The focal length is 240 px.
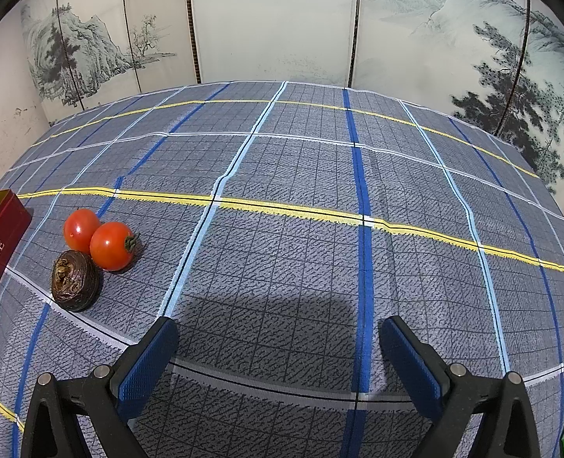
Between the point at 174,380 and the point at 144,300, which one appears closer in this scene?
the point at 174,380

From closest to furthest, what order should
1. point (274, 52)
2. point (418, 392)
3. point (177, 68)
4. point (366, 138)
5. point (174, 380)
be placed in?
point (418, 392) < point (174, 380) < point (366, 138) < point (274, 52) < point (177, 68)

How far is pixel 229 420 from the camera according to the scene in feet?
0.255

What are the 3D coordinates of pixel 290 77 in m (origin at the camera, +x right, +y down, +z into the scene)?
(0.028, -0.477, 0.645)

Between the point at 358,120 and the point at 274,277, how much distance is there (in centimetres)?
23.6

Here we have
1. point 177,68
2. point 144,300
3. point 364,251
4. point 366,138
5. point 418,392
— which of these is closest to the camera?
point 418,392

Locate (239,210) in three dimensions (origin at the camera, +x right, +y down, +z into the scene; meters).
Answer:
(-0.029, -0.013, 0.160)

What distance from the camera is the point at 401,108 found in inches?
12.82

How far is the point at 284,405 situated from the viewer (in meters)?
0.083

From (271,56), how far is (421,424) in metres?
0.820

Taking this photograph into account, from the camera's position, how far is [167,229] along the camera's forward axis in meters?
0.149

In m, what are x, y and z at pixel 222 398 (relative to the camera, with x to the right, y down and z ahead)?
(-0.026, 0.074, 0.085)

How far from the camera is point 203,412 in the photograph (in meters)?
0.079

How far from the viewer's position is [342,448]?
0.068 meters

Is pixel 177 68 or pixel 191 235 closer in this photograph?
pixel 191 235

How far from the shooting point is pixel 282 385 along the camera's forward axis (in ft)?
0.294

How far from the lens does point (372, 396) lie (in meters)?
0.084

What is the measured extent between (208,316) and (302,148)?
167mm

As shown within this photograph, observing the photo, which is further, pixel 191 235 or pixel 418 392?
pixel 191 235

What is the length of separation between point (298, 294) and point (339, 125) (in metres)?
0.209

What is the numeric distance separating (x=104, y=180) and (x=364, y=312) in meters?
0.256

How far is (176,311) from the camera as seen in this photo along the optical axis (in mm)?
112

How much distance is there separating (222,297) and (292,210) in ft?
0.241
